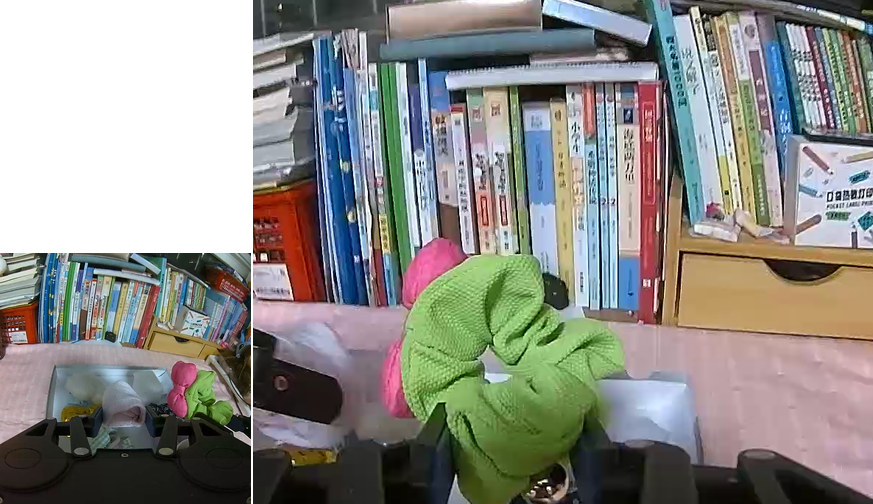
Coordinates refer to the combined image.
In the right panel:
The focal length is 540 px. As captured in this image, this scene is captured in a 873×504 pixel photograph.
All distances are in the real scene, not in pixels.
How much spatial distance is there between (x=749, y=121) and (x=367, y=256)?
1.372 feet

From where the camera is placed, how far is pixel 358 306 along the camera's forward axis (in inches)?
22.28

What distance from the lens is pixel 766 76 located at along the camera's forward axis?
497mm

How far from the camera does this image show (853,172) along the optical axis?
0.453m

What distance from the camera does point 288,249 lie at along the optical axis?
1.788ft

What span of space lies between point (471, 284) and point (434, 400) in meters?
0.033

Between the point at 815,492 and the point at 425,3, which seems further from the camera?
the point at 425,3

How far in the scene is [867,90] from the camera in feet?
1.568

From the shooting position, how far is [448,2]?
508 millimetres

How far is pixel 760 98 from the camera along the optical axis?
504mm

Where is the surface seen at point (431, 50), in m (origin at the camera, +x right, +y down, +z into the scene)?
(-0.125, -0.198, 0.503)

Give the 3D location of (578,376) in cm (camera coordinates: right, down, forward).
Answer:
(0.4, 3.1, 13.5)

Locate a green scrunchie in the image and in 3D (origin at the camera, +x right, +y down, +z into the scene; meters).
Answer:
(512, 361), at (-0.013, 0.029, 0.143)

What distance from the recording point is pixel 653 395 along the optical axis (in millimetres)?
387

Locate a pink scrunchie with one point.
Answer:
[427,273]

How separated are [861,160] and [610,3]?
0.290m

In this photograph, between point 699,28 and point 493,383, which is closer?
point 493,383

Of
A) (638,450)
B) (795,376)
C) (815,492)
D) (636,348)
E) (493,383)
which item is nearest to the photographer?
(815,492)

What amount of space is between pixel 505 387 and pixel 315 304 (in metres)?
0.504
